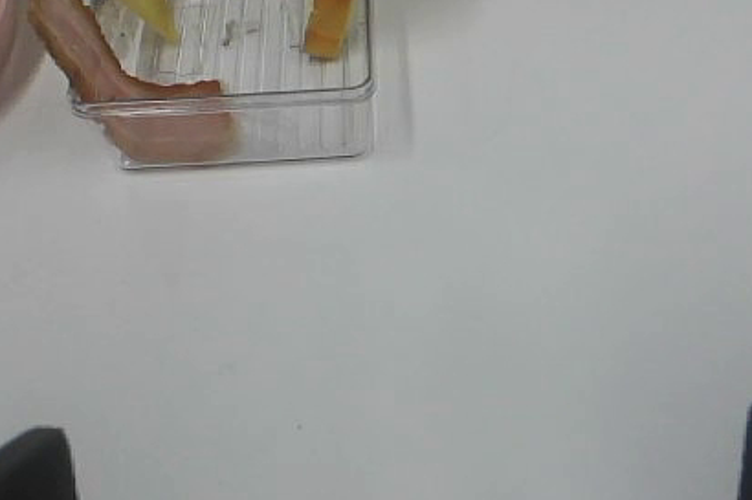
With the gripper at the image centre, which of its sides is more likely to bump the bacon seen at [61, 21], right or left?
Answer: left
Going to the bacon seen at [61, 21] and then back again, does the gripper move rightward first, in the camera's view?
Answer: no
